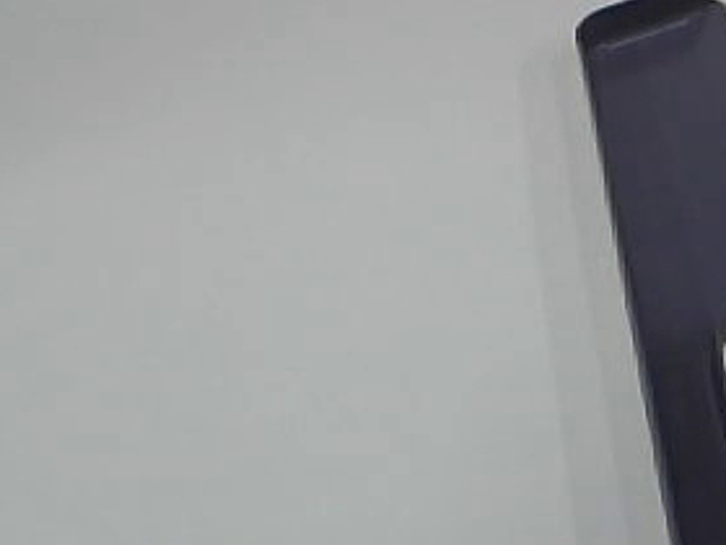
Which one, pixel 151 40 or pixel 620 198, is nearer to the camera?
pixel 620 198

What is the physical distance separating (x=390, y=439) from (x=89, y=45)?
0.290 metres

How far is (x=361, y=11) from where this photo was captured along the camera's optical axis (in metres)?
0.618

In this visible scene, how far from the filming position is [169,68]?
613 millimetres

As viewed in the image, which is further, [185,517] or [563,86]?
[563,86]

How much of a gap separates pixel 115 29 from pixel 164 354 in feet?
0.712

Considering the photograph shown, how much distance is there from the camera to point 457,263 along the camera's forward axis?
49.4 centimetres

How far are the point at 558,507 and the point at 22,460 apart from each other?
191 millimetres

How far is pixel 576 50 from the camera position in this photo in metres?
0.570

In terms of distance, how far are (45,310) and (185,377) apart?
0.073 metres

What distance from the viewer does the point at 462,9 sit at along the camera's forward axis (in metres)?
0.606

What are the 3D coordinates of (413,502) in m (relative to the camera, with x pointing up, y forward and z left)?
(-0.076, 0.423, -0.017)

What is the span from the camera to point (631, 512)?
1.325ft

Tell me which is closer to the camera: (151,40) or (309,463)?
(309,463)

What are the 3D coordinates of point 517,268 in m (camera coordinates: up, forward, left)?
(0.002, 0.487, -0.059)

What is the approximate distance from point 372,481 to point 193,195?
17.2 centimetres

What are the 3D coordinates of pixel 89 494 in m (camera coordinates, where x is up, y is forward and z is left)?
(-0.076, 0.451, 0.093)

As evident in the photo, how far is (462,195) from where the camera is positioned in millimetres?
520

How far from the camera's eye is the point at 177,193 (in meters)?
0.552

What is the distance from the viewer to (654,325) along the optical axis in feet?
1.472

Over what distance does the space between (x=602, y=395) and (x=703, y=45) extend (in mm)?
190
